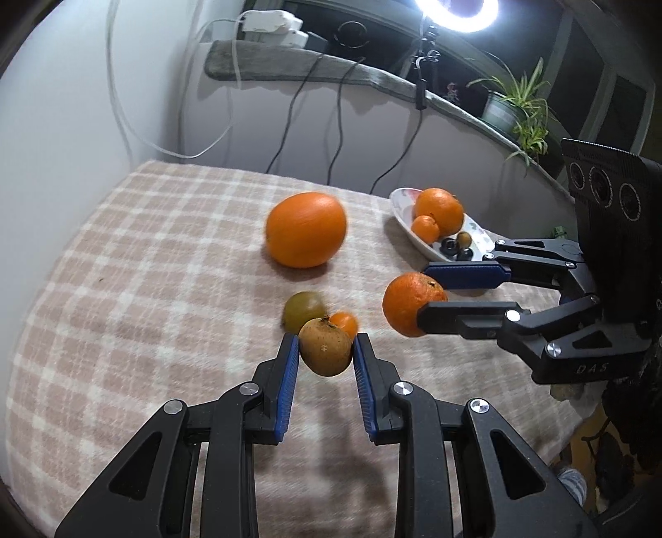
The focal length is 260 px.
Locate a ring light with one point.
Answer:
(455,13)

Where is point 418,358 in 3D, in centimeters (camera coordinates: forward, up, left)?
(19.0, -6.8, -7.5)

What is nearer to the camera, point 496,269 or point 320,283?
point 496,269

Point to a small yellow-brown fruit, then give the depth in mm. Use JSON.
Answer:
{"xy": [325, 347], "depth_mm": 112}

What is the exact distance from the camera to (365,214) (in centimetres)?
32.3

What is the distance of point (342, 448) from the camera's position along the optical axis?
0.128 metres

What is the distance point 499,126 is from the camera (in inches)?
18.73

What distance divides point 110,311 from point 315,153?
466mm

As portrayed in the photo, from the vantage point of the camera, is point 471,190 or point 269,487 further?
point 471,190

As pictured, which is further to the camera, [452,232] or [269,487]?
[452,232]

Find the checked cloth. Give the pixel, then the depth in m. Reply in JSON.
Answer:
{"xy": [145, 269], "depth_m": 0.173}

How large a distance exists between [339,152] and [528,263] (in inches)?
17.66

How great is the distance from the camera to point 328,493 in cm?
10.5

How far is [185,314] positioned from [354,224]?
213mm

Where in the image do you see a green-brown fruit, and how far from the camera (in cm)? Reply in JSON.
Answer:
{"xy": [301, 309], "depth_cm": 17.0}

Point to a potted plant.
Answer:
[516, 108]

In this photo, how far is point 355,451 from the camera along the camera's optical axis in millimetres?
128

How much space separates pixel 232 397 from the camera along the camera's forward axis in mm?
72

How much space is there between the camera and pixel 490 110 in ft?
1.560

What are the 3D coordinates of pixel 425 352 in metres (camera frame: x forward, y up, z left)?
(0.195, -0.065, -0.084)

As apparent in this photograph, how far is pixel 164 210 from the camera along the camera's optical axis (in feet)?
0.748

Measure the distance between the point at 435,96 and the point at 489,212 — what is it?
0.392 m

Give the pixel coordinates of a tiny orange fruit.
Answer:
(345, 323)
